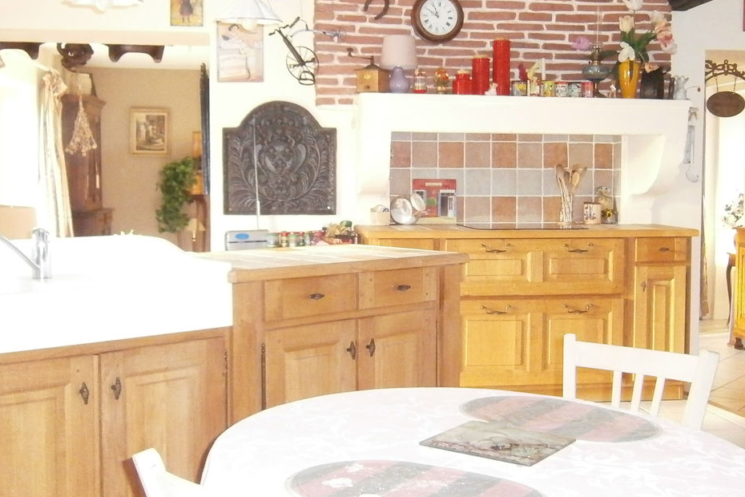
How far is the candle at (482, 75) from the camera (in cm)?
522.3
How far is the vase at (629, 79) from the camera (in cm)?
528.4
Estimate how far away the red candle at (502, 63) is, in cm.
523.8
